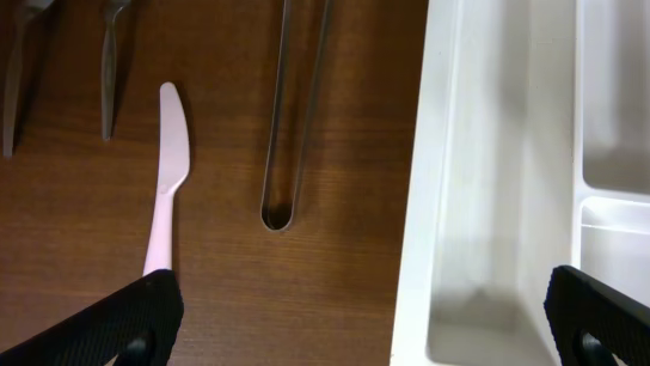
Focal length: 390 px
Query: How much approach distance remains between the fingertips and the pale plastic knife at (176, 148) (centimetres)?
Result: Around 17.7 cm.
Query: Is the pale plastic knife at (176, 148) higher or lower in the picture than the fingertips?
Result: Higher.
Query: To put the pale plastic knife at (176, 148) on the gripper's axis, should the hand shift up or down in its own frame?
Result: Down.
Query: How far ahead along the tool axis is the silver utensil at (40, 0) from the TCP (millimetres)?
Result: Around 252 mm.
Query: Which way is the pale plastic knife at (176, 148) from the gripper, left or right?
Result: Left.
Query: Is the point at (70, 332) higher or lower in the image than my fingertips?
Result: Lower.
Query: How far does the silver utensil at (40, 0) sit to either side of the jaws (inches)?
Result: 10.1 in to the left.
